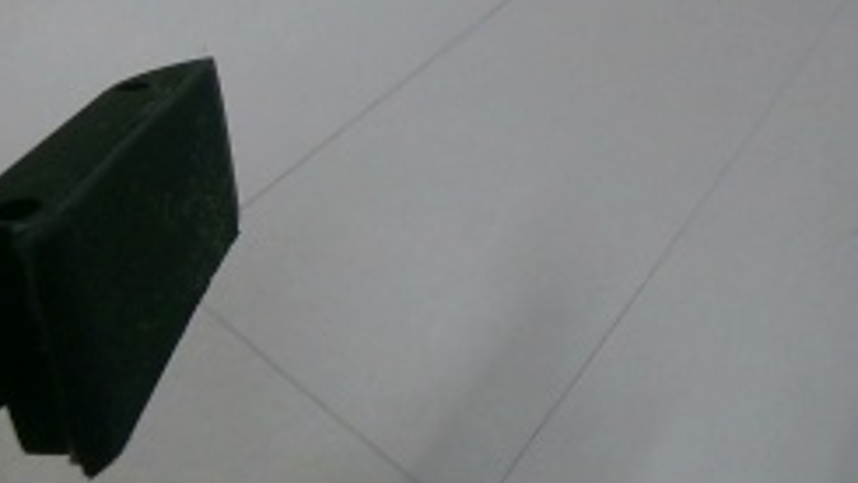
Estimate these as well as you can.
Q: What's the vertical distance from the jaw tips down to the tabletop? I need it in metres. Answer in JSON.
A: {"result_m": 0.077}
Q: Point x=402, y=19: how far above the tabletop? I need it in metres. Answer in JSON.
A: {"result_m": 0.000}
